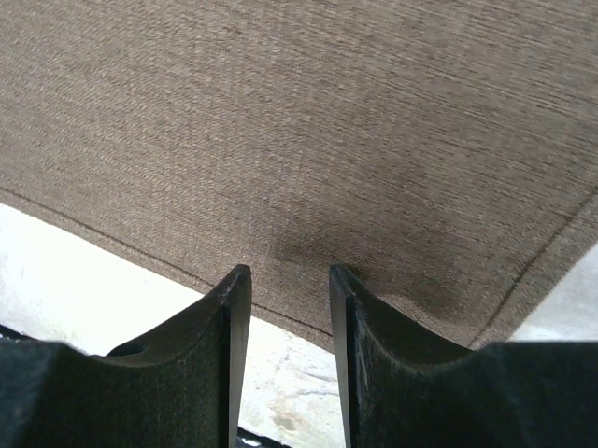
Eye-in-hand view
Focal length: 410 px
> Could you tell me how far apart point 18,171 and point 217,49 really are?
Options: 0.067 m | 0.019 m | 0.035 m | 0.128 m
0.128 m
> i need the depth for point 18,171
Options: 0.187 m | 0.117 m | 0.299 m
0.187 m
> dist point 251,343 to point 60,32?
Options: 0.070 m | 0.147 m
0.147 m
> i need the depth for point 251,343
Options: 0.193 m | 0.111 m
0.193 m
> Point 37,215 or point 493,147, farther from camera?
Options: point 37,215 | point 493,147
point 37,215
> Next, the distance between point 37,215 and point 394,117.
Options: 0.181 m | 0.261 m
0.181 m
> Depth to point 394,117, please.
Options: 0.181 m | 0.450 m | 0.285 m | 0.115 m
0.115 m
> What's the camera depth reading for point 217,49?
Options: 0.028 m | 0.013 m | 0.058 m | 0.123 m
0.123 m
